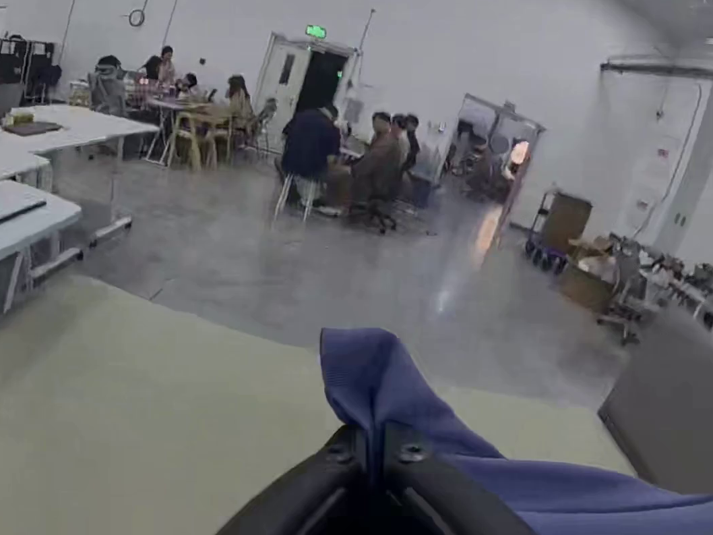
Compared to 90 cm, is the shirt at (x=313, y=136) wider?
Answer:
No
